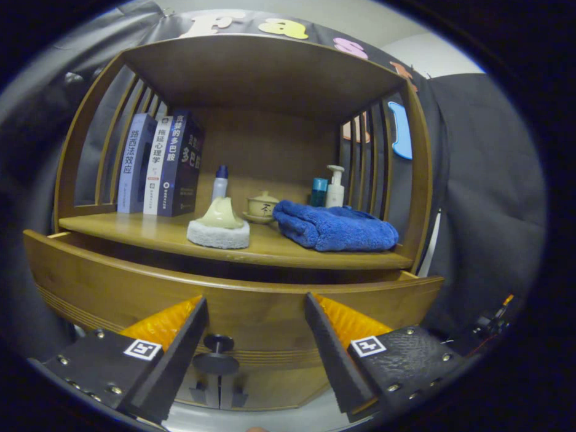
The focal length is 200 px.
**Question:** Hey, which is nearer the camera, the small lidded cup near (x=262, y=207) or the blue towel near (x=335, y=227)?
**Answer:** blue towel

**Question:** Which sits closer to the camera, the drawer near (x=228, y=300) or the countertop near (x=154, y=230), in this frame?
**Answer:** drawer

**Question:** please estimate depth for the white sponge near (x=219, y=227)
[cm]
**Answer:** 20.9

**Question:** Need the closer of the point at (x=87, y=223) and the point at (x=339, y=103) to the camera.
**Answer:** point at (x=87, y=223)

